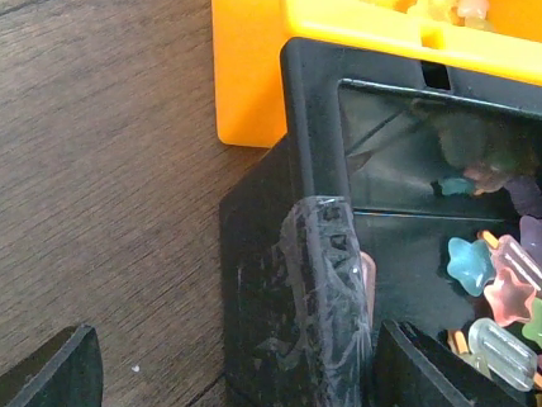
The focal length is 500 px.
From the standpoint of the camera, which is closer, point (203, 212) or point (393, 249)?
point (203, 212)

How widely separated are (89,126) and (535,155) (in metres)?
0.134

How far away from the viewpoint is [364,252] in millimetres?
180

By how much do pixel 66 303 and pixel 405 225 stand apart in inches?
4.77

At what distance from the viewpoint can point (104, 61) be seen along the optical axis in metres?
0.165

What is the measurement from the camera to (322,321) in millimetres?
84

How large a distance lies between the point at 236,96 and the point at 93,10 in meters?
0.066

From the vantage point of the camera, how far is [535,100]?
11.9cm

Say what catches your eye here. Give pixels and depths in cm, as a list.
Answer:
- bin (262, 232): 12.0 cm

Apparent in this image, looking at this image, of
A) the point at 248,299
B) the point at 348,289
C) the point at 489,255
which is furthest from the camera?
the point at 489,255

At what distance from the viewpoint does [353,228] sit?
9.0cm

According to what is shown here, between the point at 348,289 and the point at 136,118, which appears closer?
the point at 348,289

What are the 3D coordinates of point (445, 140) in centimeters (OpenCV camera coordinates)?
(4.4, -1.6, 12.9)

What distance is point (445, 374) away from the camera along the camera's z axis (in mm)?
73

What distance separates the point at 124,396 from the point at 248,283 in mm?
48

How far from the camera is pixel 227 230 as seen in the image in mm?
153

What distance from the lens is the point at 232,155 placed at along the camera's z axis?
0.173m

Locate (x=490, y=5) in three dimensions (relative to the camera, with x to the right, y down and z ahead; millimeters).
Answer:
(106, -96, 241)
